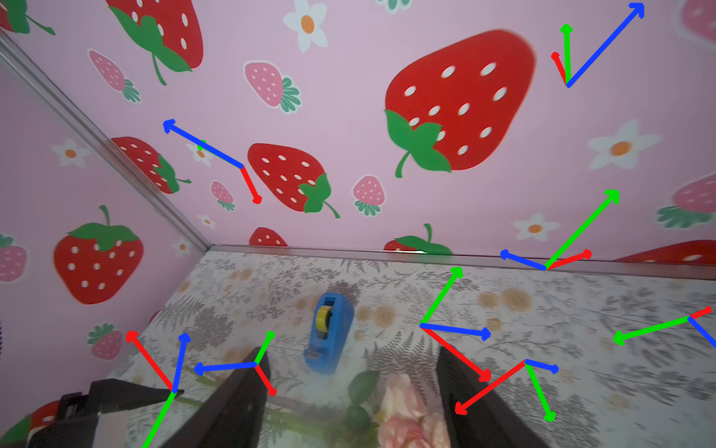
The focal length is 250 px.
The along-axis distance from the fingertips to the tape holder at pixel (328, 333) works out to two hundred forty-two millimetres.
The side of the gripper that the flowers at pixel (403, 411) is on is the right.
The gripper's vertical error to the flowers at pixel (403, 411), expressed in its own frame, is two hundred thirty-four millimetres down.
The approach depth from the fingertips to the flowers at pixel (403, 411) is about one hundred nine millimetres.
